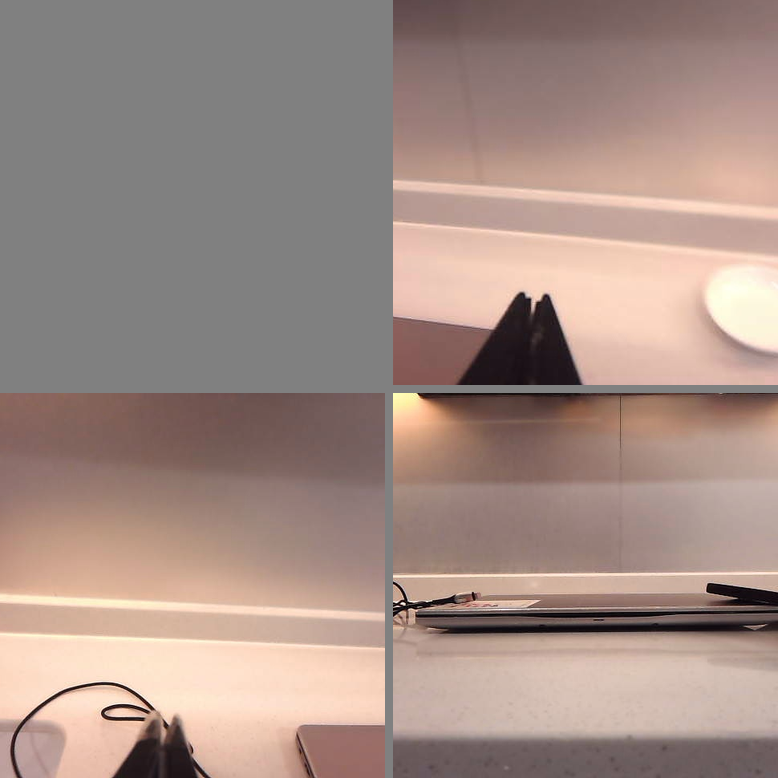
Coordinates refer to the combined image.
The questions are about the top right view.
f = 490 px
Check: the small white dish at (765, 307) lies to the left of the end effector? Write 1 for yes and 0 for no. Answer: 0
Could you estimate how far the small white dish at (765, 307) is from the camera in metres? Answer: 0.460 metres.
